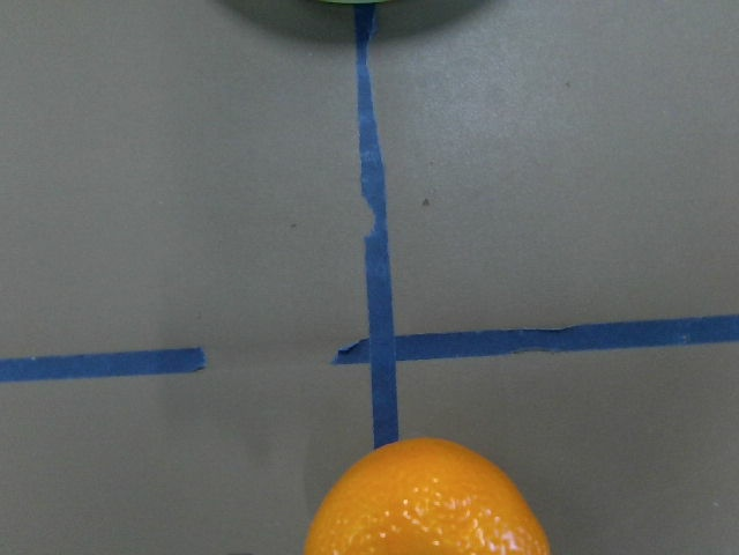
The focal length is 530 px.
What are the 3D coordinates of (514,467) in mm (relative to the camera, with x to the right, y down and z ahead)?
(53, 72, 199)

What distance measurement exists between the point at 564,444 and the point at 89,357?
0.632 feet

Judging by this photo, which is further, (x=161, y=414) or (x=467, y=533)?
(x=161, y=414)

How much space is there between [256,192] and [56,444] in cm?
13.3

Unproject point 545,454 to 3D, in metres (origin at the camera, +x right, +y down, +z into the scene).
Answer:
(0.065, 0.067, 0.199)

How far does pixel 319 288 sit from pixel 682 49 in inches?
6.85

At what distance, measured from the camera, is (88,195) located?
0.23m

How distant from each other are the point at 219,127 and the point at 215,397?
113mm

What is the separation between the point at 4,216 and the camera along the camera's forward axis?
23.5cm

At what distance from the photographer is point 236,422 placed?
0.698 feet

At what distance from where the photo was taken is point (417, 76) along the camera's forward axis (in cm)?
22.3

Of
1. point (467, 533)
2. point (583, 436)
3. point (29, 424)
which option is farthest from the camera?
point (29, 424)

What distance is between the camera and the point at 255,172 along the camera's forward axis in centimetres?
22.5

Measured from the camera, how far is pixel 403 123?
0.724 feet

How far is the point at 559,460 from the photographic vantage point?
0.649 ft

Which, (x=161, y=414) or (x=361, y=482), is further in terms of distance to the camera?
(x=161, y=414)

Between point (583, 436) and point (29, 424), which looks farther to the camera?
point (29, 424)

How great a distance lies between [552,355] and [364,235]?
0.284 feet

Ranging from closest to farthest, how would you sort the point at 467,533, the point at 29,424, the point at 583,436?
the point at 467,533
the point at 583,436
the point at 29,424

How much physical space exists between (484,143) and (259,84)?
9.9 centimetres

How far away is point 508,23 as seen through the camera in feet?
0.73

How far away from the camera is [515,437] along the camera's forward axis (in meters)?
0.20

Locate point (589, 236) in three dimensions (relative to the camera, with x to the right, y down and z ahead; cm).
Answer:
(8.5, -1.5, 20.7)
